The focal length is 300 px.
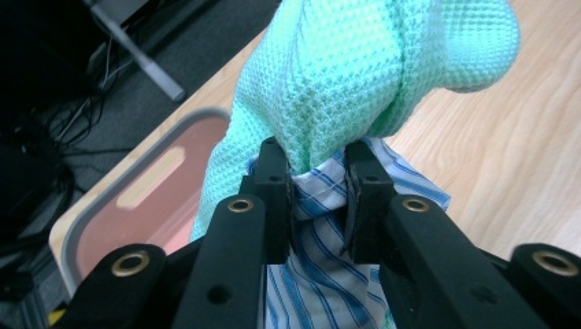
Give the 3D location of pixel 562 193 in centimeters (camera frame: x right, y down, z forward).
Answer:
(23.1, 2.5, 25.0)

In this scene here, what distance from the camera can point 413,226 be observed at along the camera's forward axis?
6.7cm

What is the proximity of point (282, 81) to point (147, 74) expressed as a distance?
1.577m

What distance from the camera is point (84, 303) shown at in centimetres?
5.1

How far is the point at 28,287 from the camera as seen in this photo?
116.2 cm

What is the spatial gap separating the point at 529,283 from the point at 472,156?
263 millimetres

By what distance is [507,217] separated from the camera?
0.254 metres

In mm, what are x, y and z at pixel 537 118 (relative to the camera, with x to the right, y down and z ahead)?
(237, -44, 283)

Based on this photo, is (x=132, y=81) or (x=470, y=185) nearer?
(x=470, y=185)

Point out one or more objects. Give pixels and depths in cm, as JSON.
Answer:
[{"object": "pink bin", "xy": [147, 192], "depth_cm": 30.4}, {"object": "blue-and-white striped cloth", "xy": [329, 274], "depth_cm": 9.5}, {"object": "mint-green waffle-knit cloth", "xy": [363, 76], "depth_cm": 8.3}]

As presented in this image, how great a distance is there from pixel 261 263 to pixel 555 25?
0.428 metres

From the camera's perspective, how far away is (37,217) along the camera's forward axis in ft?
4.128

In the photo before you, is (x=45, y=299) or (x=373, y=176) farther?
(x=45, y=299)

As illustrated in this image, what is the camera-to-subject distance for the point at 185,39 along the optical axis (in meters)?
1.474

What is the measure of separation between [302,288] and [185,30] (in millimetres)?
1670

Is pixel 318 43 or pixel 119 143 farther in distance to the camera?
pixel 119 143

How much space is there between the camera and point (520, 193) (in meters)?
0.259

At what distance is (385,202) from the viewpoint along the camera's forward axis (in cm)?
8.1
